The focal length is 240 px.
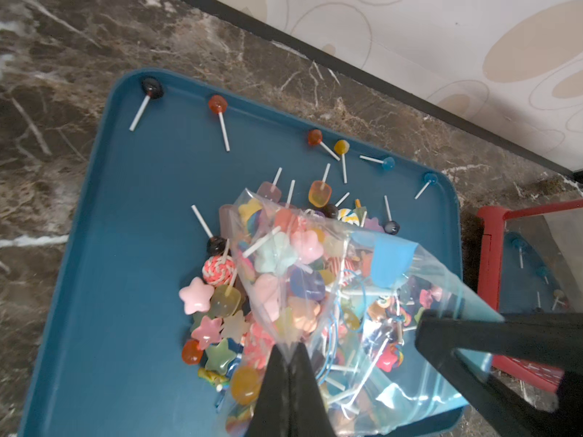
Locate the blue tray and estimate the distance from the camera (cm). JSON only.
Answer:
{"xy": [122, 245], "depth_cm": 17.0}

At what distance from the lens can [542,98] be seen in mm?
368

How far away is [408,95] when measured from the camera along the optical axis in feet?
1.147

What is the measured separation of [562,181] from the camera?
0.479 m

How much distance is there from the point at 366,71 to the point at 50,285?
0.383 metres

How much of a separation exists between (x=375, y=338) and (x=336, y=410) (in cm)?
3.8

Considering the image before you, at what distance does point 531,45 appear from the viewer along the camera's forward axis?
0.967ft

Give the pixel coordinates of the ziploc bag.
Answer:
(337, 287)

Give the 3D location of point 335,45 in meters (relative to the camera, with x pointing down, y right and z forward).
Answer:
(-0.199, 0.053, 0.303)

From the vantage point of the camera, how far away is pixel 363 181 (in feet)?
0.879

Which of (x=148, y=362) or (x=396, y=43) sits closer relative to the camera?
(x=148, y=362)

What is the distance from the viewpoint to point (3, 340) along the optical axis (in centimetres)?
14.3

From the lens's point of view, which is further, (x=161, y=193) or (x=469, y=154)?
(x=469, y=154)

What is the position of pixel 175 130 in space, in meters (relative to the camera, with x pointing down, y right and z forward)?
(-0.066, -0.094, 0.196)

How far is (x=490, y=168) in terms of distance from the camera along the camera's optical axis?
38.5 centimetres

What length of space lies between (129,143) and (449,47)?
0.365 meters

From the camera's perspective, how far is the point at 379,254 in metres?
0.121

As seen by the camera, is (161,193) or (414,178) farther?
(414,178)

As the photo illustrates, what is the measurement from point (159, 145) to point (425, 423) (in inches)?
13.89
